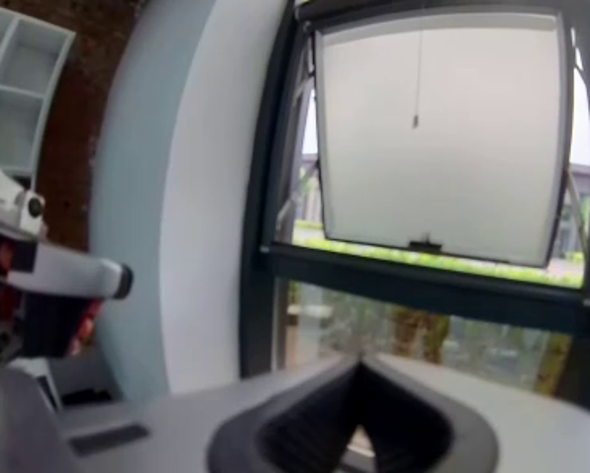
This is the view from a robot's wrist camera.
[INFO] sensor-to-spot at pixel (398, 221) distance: 785 mm
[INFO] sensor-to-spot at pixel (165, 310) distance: 566 mm
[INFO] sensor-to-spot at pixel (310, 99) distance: 817 mm
